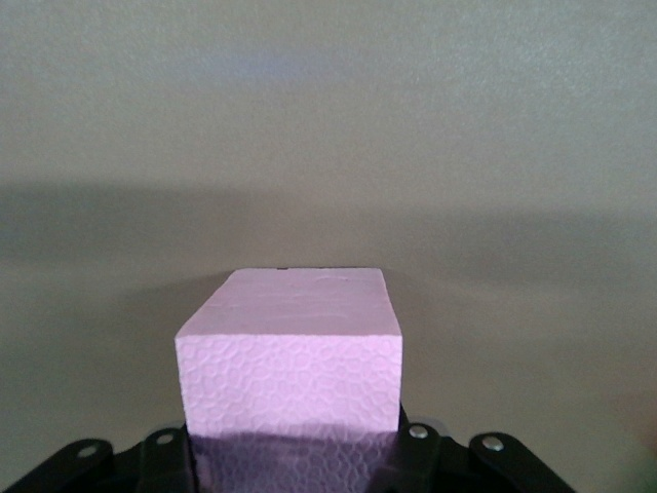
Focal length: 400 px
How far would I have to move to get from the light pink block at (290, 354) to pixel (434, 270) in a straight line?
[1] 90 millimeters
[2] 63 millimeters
1
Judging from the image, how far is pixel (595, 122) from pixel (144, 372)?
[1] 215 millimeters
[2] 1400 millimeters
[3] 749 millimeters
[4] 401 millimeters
1
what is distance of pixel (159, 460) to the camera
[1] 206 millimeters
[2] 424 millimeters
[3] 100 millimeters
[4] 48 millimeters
3
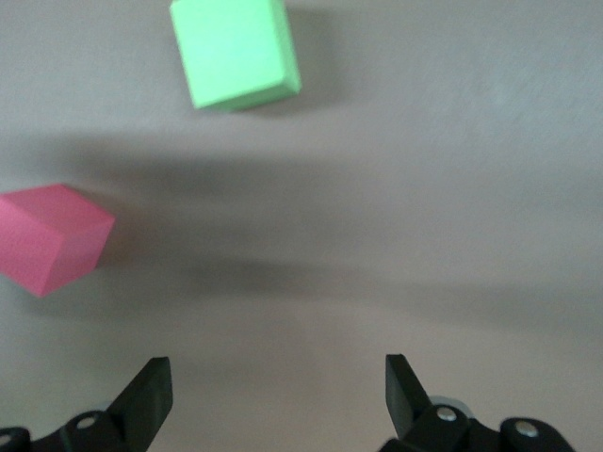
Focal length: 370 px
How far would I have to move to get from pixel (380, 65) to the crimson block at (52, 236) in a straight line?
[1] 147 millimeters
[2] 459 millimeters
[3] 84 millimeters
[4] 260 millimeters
4
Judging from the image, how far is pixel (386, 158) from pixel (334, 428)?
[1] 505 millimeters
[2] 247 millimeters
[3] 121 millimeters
2
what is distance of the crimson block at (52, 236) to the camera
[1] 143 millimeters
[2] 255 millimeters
2
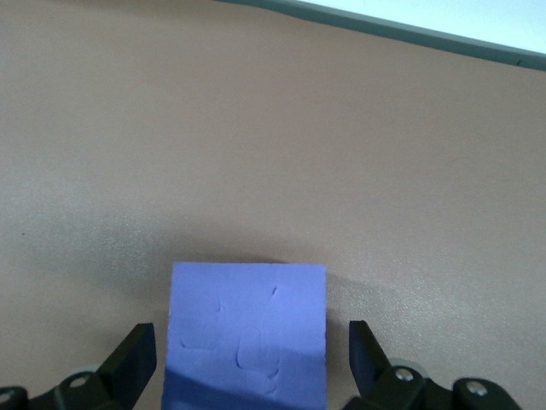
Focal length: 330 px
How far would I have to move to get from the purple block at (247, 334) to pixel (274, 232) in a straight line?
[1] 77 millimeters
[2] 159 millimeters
1
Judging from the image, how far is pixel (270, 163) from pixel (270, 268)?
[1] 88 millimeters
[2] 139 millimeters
1
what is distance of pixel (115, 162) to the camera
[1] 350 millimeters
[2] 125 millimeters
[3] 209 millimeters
3
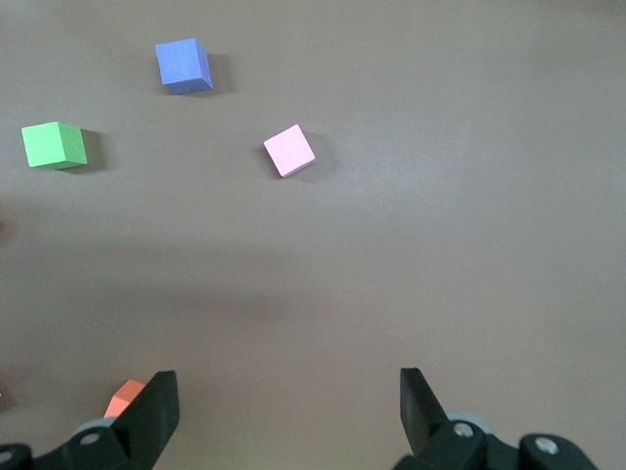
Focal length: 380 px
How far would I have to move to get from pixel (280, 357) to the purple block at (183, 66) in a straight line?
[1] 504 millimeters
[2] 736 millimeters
1
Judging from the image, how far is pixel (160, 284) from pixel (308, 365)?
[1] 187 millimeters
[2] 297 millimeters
2
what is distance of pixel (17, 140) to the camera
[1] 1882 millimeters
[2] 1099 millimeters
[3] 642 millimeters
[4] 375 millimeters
3
